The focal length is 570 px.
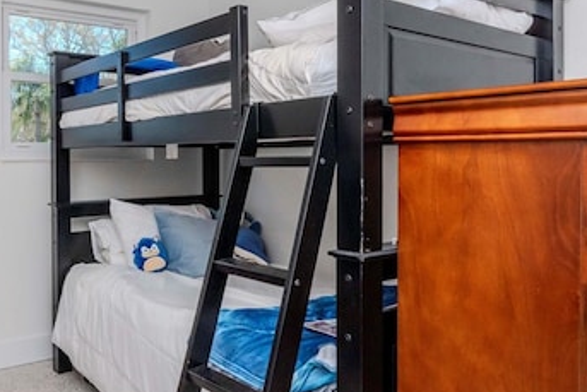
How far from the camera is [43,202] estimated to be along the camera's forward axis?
3057 millimetres

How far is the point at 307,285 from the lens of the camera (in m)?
1.44

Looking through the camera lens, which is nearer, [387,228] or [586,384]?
[586,384]

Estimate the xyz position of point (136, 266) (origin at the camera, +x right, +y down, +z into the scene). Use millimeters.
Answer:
(-774, 343, 2744)

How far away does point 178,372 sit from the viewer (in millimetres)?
1963

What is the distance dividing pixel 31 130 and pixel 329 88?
2.19m

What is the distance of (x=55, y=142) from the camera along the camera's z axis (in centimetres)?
291

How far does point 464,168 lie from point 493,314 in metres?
0.30

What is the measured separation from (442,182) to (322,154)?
0.27 metres

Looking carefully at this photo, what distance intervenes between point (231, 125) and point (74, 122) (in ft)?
4.42

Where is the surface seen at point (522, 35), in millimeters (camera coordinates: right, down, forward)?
(725, -526, 1963)

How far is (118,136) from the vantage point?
93.5 inches

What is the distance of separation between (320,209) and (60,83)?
2.04 meters

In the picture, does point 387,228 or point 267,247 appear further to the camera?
point 267,247

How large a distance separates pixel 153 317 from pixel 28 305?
1.31 metres

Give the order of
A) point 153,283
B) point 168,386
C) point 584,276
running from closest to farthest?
1. point 584,276
2. point 168,386
3. point 153,283

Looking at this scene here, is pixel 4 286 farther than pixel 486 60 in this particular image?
Yes

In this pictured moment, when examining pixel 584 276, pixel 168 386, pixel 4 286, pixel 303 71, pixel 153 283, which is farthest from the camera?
pixel 4 286

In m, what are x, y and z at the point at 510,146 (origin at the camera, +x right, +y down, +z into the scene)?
(0.42, -0.10, 1.22)

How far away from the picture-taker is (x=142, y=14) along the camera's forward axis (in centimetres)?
343

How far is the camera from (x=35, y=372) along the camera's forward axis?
2.94m

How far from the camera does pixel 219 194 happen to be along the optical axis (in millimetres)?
3570

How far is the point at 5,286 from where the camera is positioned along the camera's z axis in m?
2.96
